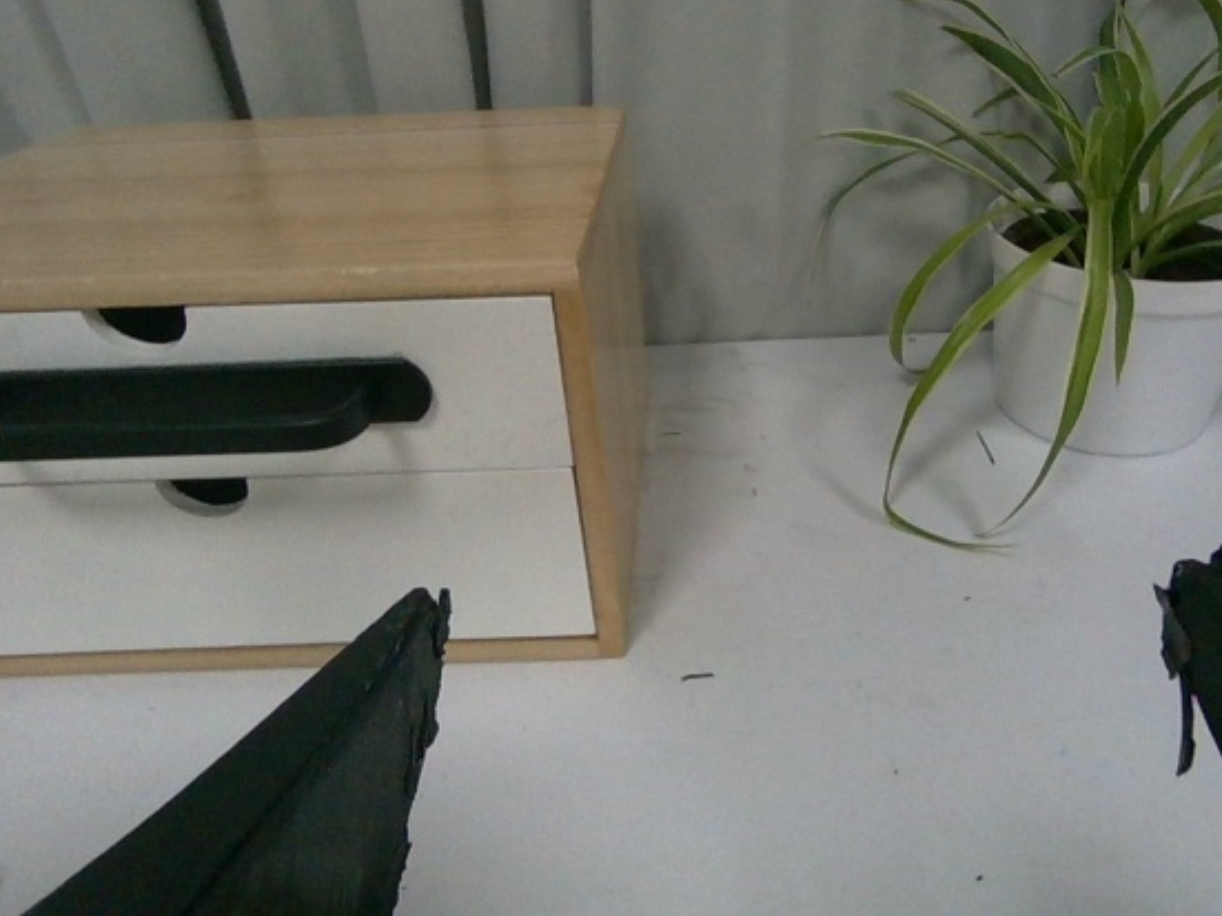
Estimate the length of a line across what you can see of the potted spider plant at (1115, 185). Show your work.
Physical size ≈ 29.4 cm
Endpoints: (1113, 5), (1119, 452)
Apparent size = √((1119 − 1113)² + (452 − 5)²) = 447 px
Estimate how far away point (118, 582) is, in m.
0.405
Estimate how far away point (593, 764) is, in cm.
38.6
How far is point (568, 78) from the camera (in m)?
0.567
